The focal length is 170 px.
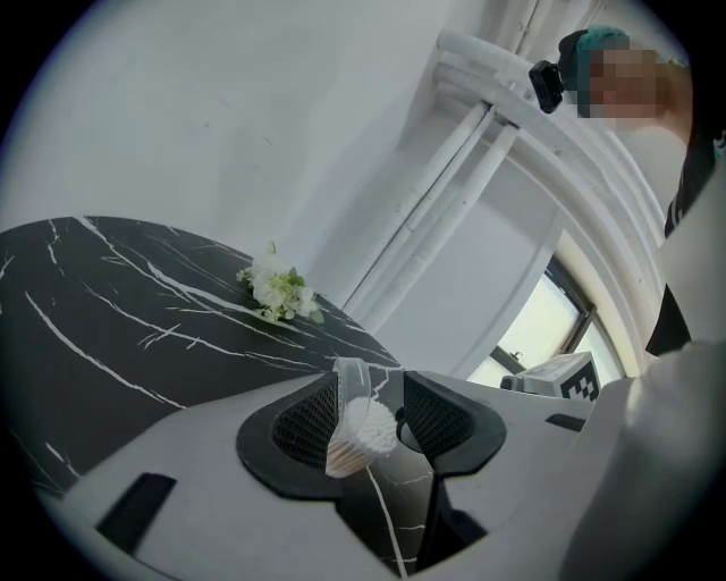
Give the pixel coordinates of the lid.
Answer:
(349,381)

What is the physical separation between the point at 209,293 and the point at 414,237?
68.2 cm

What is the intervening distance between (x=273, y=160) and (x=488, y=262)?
3.328ft

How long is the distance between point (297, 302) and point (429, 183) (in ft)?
2.294

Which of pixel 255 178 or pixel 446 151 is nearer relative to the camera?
pixel 255 178

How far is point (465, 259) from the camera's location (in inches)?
31.96

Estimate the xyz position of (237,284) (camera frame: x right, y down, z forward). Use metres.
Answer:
(-0.240, -0.010, 0.278)

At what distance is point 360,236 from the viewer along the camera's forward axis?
87.4 centimetres

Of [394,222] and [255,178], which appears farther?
[394,222]

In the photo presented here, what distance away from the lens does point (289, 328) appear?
28.0 cm

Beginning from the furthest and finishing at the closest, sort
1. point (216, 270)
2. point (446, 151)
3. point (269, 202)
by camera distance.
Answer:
point (446, 151) → point (269, 202) → point (216, 270)

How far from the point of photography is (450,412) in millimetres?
63

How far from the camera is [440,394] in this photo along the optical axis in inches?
2.85

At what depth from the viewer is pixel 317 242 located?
82.2 centimetres

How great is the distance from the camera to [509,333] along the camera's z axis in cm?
104.6

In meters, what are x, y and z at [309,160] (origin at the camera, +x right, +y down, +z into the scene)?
(-0.182, -0.415, 0.460)

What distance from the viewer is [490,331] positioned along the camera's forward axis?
80.8cm

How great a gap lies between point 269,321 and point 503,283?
1044 mm
